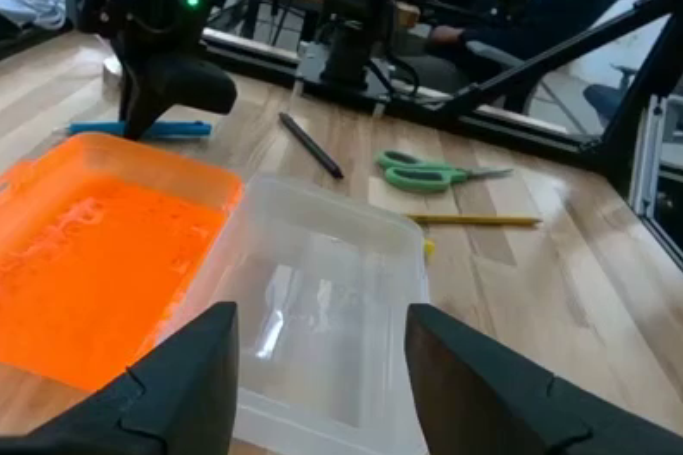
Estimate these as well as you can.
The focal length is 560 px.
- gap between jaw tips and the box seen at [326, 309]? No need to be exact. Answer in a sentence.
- From the end effector fingertips to the box seen at [326, 309] it is 259 mm.
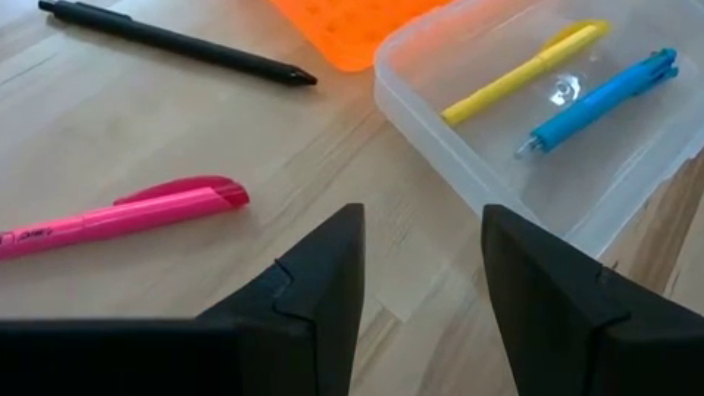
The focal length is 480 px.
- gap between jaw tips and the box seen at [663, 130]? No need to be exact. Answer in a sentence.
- From the end effector fingertips to the box it is 231 mm.
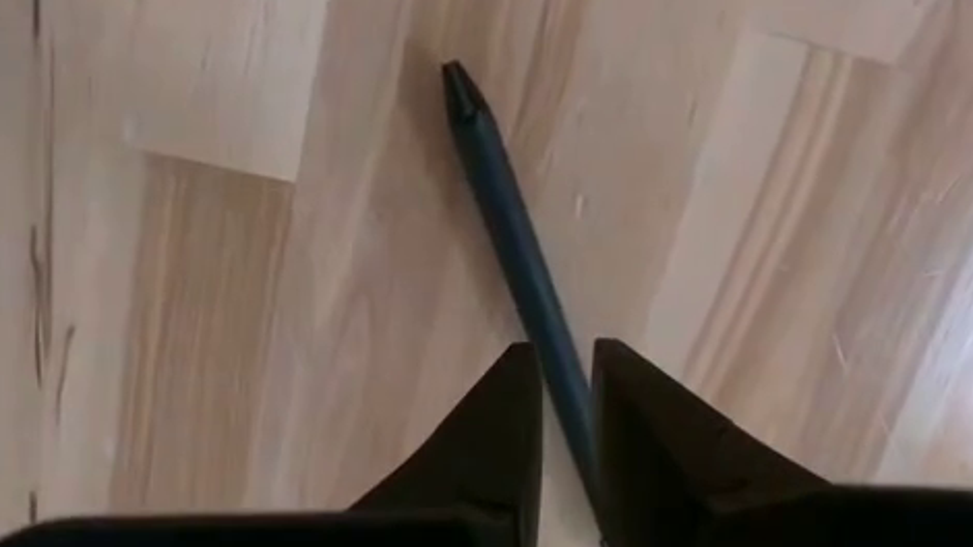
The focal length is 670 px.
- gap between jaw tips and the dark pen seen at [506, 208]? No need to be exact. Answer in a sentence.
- From the end effector fingertips to the dark pen seen at [506, 208] it is 50 mm.
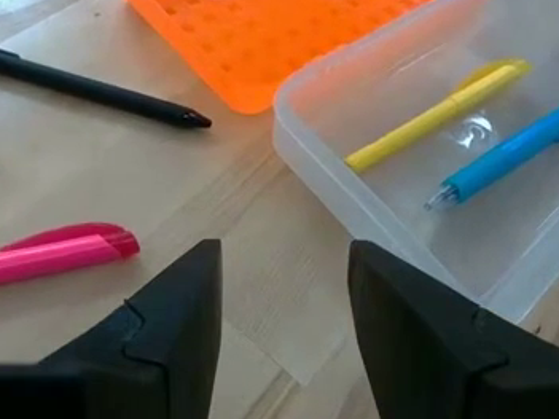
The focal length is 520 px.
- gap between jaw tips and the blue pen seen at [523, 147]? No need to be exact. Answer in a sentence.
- From the end effector fingertips to the blue pen seen at [523, 147] it is 203 mm.
